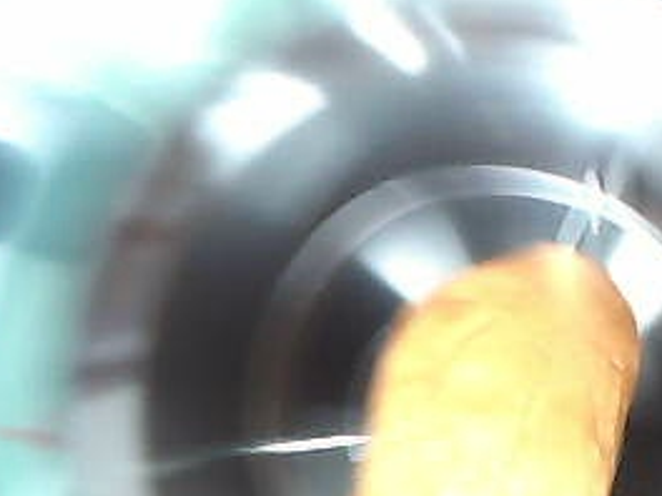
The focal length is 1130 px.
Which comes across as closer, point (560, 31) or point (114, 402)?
point (560, 31)

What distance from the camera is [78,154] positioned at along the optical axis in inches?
9.55

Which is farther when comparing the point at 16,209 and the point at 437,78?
the point at 16,209

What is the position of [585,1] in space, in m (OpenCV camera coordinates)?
(0.041, -0.040, 0.185)

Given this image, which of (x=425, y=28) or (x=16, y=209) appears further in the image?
(x=16, y=209)

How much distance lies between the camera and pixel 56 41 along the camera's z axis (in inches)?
10.86

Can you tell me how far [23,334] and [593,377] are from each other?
13.3cm

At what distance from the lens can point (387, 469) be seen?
0.201 m

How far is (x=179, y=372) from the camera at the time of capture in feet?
0.707

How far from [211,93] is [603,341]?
8.2 centimetres

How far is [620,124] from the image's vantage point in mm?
187

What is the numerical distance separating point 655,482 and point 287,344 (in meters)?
0.079

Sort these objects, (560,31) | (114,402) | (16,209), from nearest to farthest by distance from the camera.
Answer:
1. (560,31)
2. (114,402)
3. (16,209)

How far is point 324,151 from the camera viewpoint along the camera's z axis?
209mm

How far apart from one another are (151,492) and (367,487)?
0.133ft

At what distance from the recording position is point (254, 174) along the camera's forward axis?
20.1 cm

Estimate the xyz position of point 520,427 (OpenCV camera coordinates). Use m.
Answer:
(0.033, 0.031, 0.194)

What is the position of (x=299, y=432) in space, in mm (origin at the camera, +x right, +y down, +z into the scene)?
(-7, 39, 237)

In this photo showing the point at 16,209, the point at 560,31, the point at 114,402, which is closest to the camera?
the point at 560,31

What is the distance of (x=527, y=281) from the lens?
0.673 ft

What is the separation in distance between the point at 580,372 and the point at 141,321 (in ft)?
0.262

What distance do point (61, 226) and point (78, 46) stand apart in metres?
0.050

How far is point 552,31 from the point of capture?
18.5 cm
